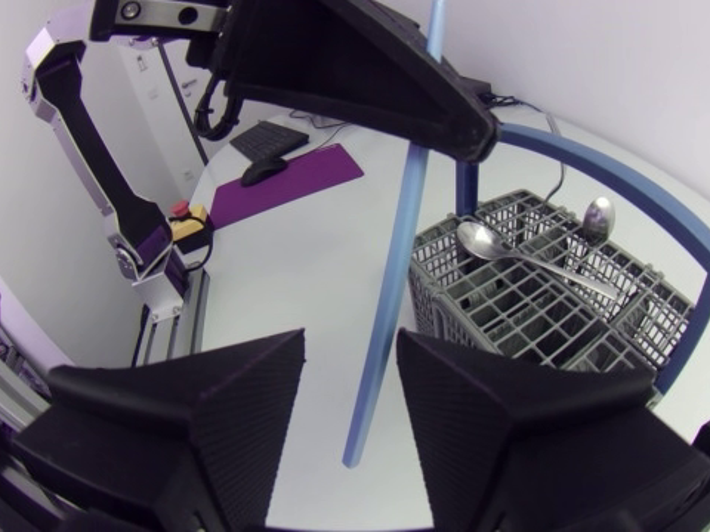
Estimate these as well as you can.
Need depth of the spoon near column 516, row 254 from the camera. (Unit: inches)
Close to 8.9 in.
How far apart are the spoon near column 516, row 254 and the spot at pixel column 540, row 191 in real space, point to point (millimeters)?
345 mm
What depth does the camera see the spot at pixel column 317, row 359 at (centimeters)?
It's roughly 35.6 cm from the lens.
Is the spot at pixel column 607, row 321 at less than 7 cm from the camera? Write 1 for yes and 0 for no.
0
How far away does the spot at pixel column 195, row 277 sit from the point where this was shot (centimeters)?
47.0 cm, roughly.
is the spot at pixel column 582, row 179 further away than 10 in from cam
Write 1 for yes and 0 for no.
1
